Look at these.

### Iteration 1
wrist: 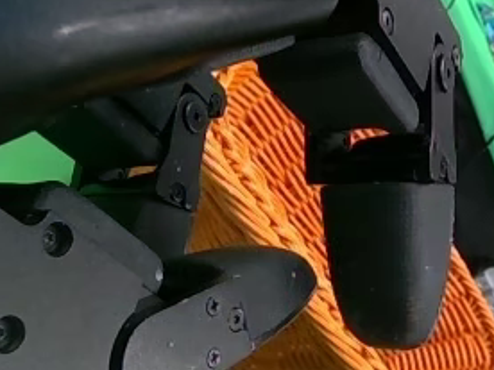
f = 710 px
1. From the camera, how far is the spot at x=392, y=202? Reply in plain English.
The spot at x=392, y=202 has a depth from the camera of 13.5 cm.
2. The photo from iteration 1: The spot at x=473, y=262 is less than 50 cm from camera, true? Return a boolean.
False

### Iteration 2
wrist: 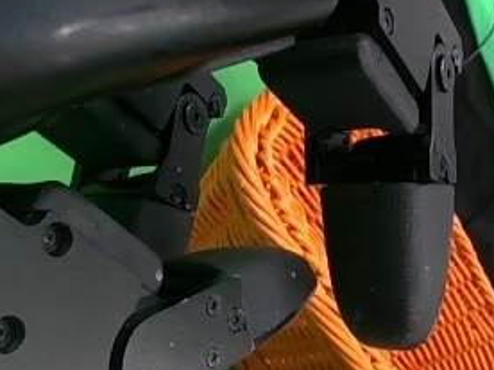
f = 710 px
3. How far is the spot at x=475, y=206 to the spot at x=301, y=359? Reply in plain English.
Between the spot at x=475, y=206 and the spot at x=301, y=359, the distance is 70.9 cm.
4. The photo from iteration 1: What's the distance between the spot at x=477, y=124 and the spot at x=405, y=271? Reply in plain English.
The distance from the spot at x=477, y=124 to the spot at x=405, y=271 is 83.7 cm.
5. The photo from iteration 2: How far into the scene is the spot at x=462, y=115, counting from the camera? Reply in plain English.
The picture puts the spot at x=462, y=115 at a depth of 89.8 cm.
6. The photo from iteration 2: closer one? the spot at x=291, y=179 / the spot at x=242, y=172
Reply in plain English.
Between the spot at x=291, y=179 and the spot at x=242, y=172, the lens is nearest to the spot at x=242, y=172.
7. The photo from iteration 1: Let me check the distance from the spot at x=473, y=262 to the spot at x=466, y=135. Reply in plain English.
Between the spot at x=473, y=262 and the spot at x=466, y=135, the distance is 21.2 cm.
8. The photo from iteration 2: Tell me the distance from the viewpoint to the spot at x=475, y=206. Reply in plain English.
The depth of the spot at x=475, y=206 is 95.6 cm.
